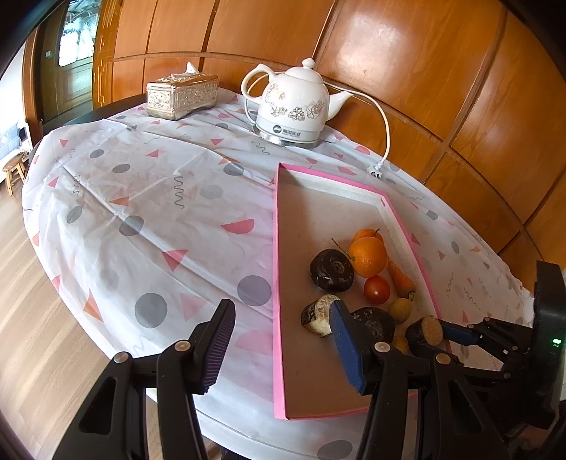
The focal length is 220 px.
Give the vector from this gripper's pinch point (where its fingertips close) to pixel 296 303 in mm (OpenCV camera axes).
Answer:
(14, 16, 61)

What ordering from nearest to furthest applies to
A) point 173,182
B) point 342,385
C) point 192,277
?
point 342,385 → point 192,277 → point 173,182

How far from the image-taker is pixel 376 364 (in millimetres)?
69

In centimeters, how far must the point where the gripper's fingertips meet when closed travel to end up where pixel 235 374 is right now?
7.1

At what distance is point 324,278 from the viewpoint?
0.195 metres

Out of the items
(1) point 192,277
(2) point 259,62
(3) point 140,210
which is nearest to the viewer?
(1) point 192,277

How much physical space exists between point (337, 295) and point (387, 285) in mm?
54

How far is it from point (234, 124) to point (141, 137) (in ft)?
0.692

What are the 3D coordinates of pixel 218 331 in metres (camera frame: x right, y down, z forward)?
(-0.027, 0.037, 0.087)

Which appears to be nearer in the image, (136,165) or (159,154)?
(136,165)

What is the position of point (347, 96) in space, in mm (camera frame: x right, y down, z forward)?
(142, -321, 367)

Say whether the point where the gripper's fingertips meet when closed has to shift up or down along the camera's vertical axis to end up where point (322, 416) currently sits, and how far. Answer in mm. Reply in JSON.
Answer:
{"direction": "down", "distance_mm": 75}

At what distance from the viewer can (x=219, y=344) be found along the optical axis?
0.087m

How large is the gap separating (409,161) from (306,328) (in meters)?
0.505

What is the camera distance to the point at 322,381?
15.0 cm

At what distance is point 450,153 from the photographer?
38.5 cm

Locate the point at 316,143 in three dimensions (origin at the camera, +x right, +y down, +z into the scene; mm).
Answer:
(80, -236, 456)

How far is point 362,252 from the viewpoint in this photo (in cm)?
19.7

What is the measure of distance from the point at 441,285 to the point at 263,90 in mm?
630

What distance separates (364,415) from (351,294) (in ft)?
0.407

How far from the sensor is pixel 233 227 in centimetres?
23.4

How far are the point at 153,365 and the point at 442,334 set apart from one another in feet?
0.769

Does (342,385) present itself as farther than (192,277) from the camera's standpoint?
No

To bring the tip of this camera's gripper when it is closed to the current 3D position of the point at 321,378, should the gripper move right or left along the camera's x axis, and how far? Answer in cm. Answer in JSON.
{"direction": "right", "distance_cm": 3.3}

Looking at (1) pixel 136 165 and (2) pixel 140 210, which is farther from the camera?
(1) pixel 136 165

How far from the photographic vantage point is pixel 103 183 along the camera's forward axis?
222 mm

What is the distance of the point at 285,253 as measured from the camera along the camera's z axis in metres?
0.226
